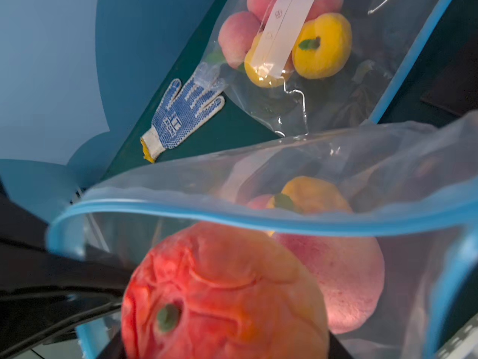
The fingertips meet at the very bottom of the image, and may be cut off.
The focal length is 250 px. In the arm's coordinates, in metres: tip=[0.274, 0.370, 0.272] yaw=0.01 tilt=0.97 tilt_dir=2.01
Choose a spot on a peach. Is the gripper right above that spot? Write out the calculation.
Peach: pixel (224, 294)
Spot straight below the gripper: (215, 340)
Gap right in the picture ≈ 0.019 m
Gap up in the picture ≈ 0.014 m
Picture right, in the arm's axes = (cos(yaw), sin(yaw)) = (cos(0.01), sin(0.01)) = (1.000, 0.010)
Picture up, in the arm's axes = (-sin(yaw), cos(yaw)) = (-0.010, 1.000)
Move = gap right × picture right + gap up × picture up = 0.019 × (1.000, 0.010) + 0.014 × (-0.010, 1.000) = (0.019, 0.014) m
New position = tip + move = (0.274, 0.370) + (0.019, 0.014) = (0.293, 0.384) m
Distance to move = √(0.019² + 0.014²) = 0.024 m
Lined up (within 0.02 m)? 0.024 ≥ 0.02, so no
